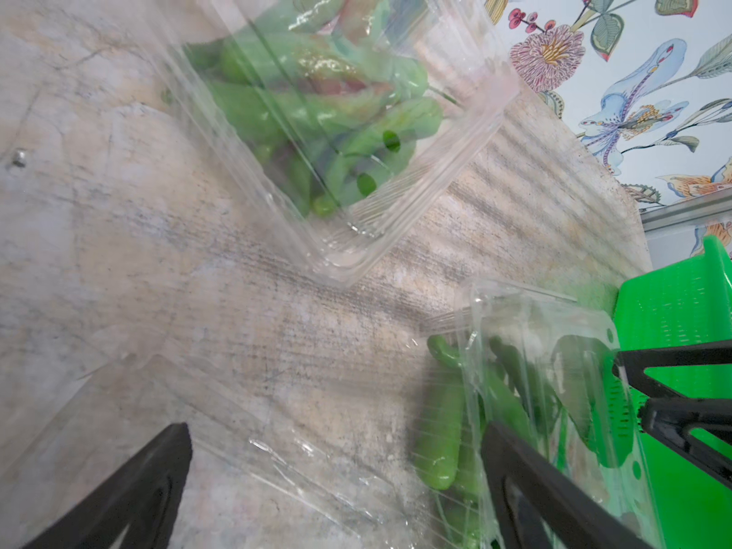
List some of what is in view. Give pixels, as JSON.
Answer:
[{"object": "empty clear container", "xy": [282, 451]}]

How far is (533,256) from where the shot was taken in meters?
0.328

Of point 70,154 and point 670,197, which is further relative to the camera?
point 670,197

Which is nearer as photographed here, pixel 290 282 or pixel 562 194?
pixel 290 282

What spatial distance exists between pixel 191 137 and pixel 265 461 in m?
0.142

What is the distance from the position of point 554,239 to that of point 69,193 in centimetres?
41.6

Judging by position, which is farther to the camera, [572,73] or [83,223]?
[572,73]

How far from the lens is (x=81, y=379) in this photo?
0.098m

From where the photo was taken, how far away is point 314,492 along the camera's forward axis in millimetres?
141

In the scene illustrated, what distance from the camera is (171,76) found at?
0.449 ft

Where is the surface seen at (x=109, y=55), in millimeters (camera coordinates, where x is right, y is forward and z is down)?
(-112, 122, -90)

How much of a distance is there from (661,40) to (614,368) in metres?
0.397

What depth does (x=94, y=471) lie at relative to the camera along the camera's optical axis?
96mm

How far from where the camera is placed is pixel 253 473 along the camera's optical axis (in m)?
0.126

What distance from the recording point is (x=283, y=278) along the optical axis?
0.153 m

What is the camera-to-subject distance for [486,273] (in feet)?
0.878

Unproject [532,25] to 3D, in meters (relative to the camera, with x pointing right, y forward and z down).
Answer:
(0.187, 0.364, -0.266)

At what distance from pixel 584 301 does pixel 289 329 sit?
1.204 ft
